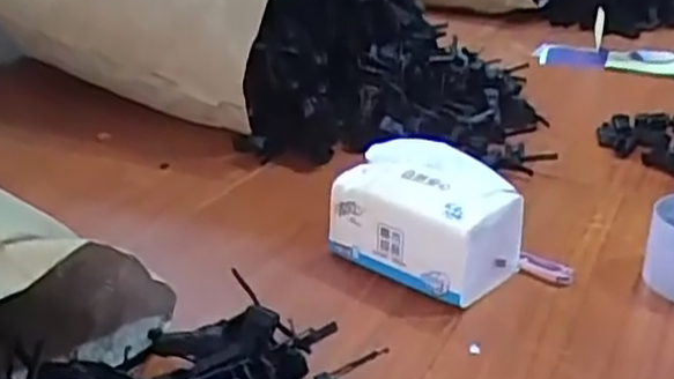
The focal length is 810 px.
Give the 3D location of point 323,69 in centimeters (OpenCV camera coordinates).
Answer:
(-1.5, -12.6, 84.9)

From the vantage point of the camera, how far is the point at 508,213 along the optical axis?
1.983 feet

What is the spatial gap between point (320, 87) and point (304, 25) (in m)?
0.07

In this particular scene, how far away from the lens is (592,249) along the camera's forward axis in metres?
0.68

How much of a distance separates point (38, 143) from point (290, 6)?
0.31 metres

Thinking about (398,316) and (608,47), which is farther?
(608,47)

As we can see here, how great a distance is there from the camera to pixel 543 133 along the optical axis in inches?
35.27

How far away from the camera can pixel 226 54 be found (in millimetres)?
818

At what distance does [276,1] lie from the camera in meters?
0.81

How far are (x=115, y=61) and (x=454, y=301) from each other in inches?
18.98

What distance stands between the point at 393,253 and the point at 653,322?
0.20 m

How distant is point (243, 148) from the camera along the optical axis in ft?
2.78

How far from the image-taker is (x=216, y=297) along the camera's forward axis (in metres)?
0.65

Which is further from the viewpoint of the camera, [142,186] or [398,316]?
[142,186]

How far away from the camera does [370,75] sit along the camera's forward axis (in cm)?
89.7

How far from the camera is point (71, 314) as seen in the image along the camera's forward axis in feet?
1.83

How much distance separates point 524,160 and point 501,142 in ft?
0.17

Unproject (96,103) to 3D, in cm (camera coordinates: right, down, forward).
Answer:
(-28.2, -10.1, 95.4)

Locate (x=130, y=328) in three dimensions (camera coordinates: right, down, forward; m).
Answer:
(-0.137, 0.092, 0.541)

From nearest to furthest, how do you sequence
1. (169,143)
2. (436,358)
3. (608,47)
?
(436,358)
(169,143)
(608,47)

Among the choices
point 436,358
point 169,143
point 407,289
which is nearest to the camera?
point 436,358

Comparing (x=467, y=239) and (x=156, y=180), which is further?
(x=156, y=180)

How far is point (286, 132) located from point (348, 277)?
10.02 inches
